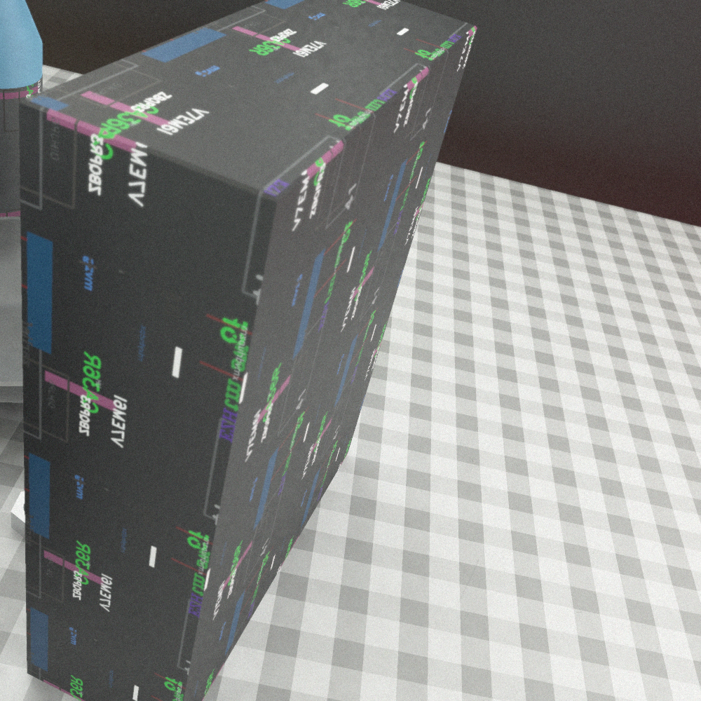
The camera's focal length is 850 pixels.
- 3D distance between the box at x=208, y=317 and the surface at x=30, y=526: 11.1 centimeters.
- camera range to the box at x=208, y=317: 18.9 centimeters.
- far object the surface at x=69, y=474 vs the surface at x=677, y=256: The surface at x=677, y=256.
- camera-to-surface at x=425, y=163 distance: 31.4 centimeters.
